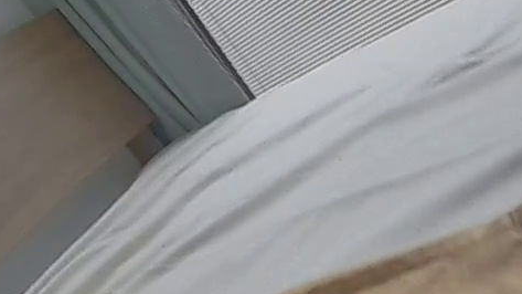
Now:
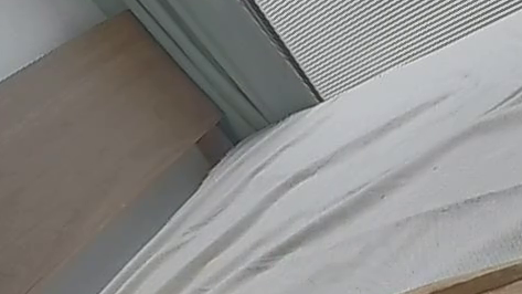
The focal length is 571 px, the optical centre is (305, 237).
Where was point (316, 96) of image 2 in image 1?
[248, 97]
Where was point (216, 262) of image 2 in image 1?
[126, 265]
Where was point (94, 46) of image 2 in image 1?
[20, 47]
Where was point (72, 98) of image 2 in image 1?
out of view
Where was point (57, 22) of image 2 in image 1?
out of view
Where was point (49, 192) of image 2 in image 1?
out of view
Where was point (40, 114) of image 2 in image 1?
out of view
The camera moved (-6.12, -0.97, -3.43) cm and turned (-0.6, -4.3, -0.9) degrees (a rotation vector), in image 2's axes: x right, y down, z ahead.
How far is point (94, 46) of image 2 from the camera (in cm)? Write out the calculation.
Same point in image 1: (20, 47)
Lens distortion: too large to triangulate
Estimated depth ≈ 131.0 cm
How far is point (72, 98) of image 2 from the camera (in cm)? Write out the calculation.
Same point in image 1: out of view, so can't triangulate
Estimated depth ≈ 123.6 cm
